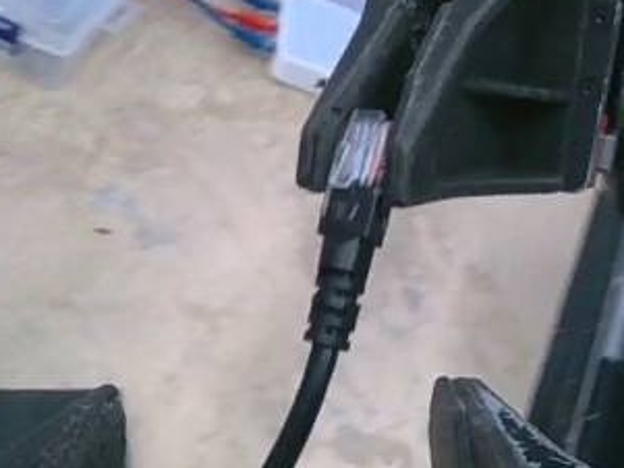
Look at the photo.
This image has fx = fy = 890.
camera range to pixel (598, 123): 22.6 cm
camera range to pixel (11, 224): 49.3 cm
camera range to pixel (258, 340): 50.2 cm
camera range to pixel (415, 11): 20.1 cm
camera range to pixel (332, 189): 17.3 cm
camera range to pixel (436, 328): 56.3 cm
